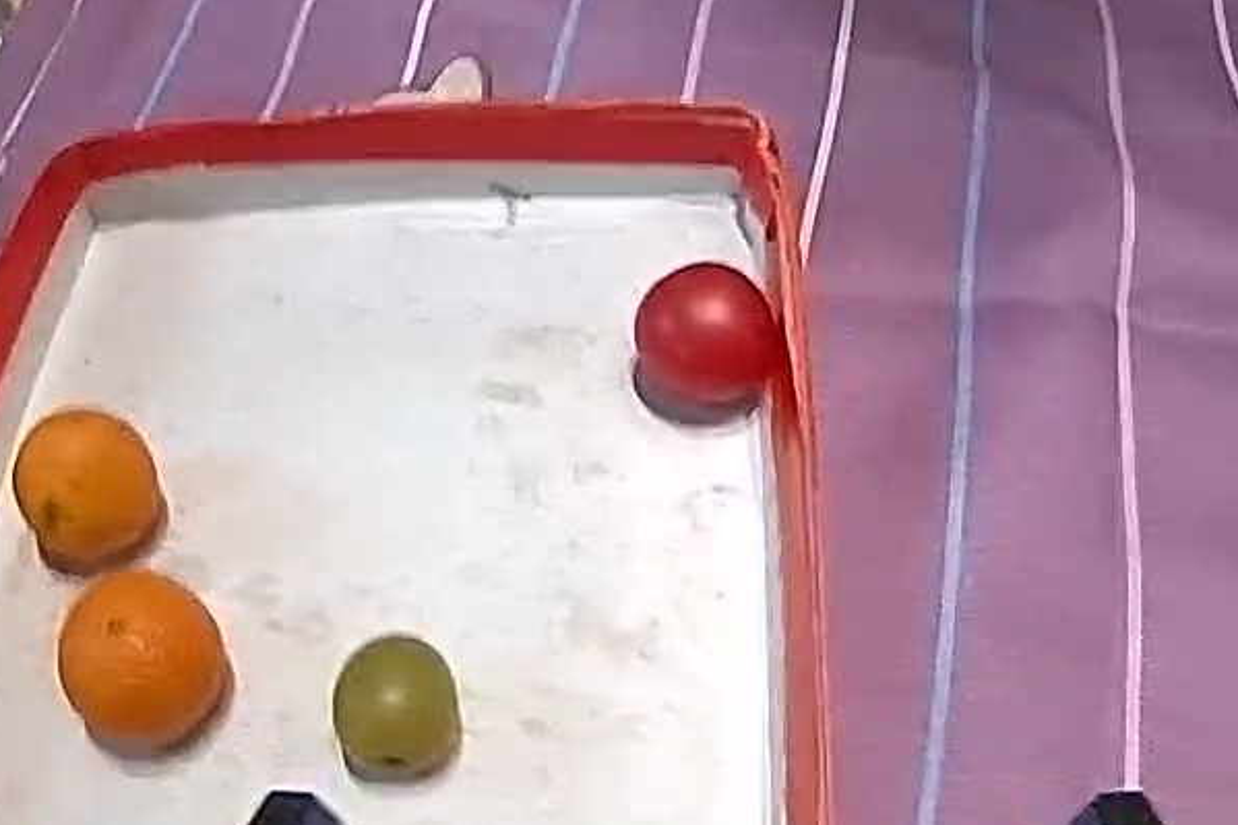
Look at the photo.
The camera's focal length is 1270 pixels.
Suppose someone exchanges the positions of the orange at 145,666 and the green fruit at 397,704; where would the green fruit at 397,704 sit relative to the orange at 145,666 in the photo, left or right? left
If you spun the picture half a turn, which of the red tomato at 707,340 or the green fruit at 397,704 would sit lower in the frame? the red tomato
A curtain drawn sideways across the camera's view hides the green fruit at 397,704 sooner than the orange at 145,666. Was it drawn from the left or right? right
